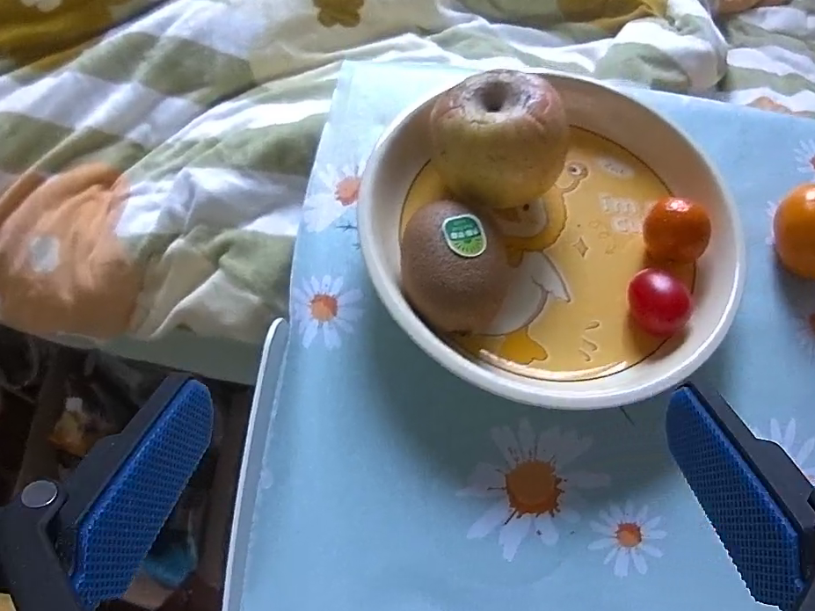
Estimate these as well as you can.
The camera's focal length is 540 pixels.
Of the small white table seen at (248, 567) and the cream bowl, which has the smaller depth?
The small white table, by the look of it.
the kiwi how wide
57 mm or so.
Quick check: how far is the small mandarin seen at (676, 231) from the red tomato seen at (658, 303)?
I'd say 40 mm.
